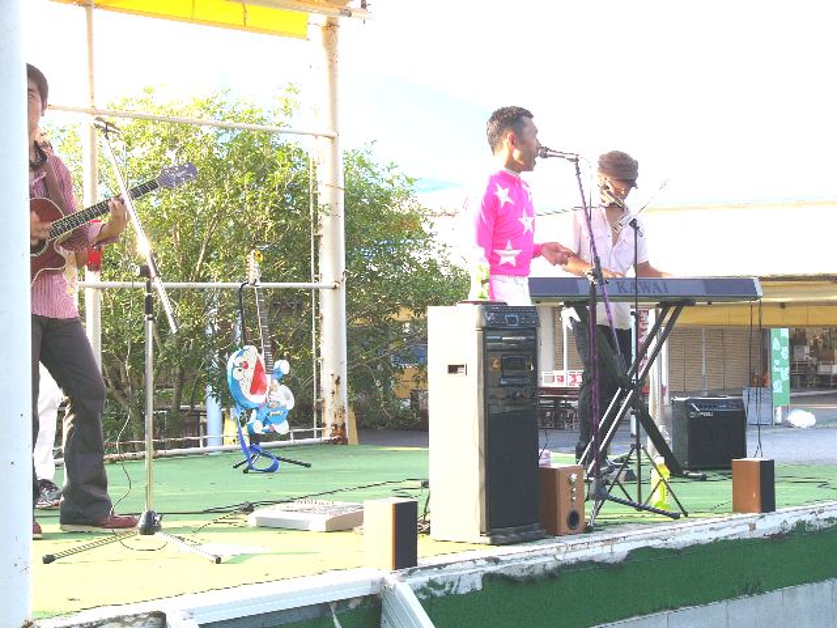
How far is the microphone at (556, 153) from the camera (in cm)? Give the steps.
Edge pixels: (538, 152), (579, 156)
Physical size across the line of sight: about 16.1 cm
Apparent size = sqrt((579 - 538)^2 + (156 - 152)^2) = 41 px
Focal length: about 1930 px
Distance from the camera = focal length * physical size / apparent size = 1930 * 16.1 / 41 = 757.9 cm
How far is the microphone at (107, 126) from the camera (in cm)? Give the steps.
Edge pixels: (93, 121), (120, 133)
Physical size across the line of sight: about 10.5 cm
Apparent size = sqrt((120 - 93)^2 + (133 - 121)^2) = 30 px
Distance from the camera = focal length * physical size / apparent size = 1930 * 10.5 / 30 = 675.5 cm
